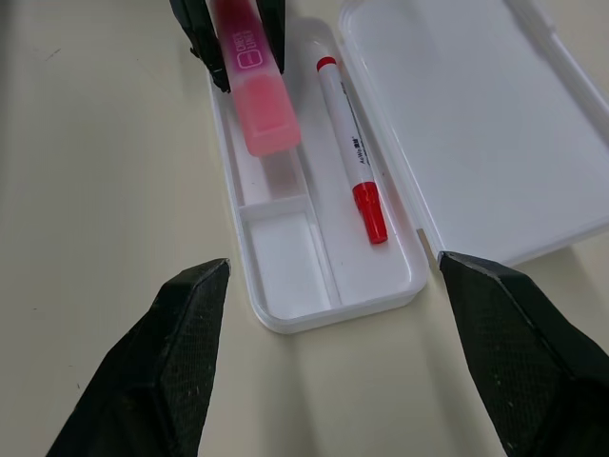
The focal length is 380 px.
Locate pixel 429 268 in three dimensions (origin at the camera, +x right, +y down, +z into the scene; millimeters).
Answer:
(66, 20, 189)

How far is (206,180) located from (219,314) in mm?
127

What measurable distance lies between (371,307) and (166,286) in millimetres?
122

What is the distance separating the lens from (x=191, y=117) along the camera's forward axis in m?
0.227

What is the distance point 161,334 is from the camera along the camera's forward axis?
0.212 feet

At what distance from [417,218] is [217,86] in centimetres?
13.3

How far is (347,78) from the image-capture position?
0.235 meters

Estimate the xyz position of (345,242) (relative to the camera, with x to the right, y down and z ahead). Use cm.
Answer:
(2.4, 0.7, 19.7)

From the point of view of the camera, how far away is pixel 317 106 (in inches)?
9.20

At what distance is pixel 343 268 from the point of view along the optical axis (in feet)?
0.628

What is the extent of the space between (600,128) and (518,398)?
18.3 centimetres

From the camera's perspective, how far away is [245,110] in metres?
0.183

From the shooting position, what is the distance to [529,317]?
65 millimetres

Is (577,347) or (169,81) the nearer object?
(577,347)

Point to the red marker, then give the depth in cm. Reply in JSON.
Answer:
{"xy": [351, 149], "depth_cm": 20.9}

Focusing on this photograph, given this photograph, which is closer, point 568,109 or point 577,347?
point 577,347

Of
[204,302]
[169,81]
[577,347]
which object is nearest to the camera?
[577,347]

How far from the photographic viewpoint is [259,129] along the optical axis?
17.9 centimetres
